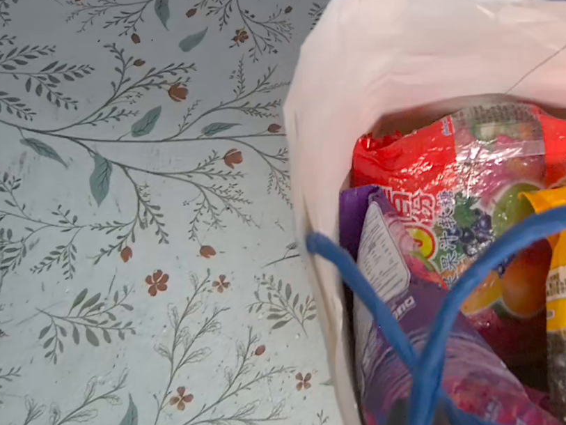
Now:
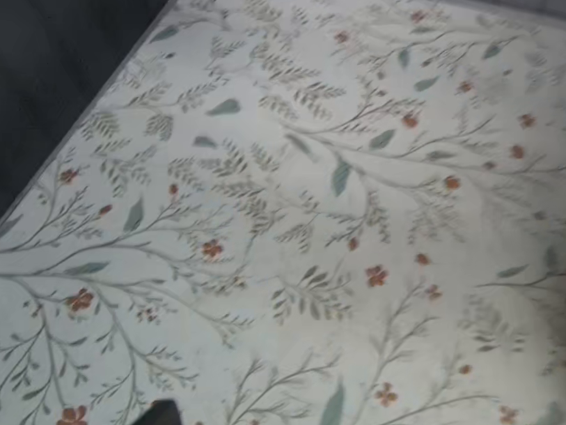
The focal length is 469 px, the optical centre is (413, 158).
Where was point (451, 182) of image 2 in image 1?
[232, 156]
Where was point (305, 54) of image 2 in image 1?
[31, 25]
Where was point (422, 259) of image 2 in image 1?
[206, 251]
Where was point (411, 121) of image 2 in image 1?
[180, 92]
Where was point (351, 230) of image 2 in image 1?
[122, 239]
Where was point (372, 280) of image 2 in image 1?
[153, 287]
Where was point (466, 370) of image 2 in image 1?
[260, 351]
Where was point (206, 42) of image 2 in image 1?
out of view
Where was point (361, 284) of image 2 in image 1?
[141, 295]
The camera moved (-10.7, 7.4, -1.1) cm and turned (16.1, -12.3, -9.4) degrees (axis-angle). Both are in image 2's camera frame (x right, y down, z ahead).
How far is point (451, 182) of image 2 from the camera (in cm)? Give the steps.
Same point in image 1: (232, 156)
Lens distortion: small
With the camera's turn undone = (232, 156) rotated by (-16.1, 12.3, 9.4) degrees = (329, 266)
Shift in x = 329 − 451 = -122 px
Pixels from centre = 329 − 413 = -84 px
Depth = (focal length × move right − pixels from centre × move ahead) / shift = (469 × (-10.7) − (-84) × (-1.1)) / (-122) = (-5018.3 − 92.4) / (-122) = -5110.7 / (-122) = 41.9 cm
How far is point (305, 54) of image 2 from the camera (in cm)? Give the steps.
Same point in image 1: (31, 25)
Lens distortion: small, but non-square pixels can throw off triangulation
Depth by eye ≈ 48.6 cm
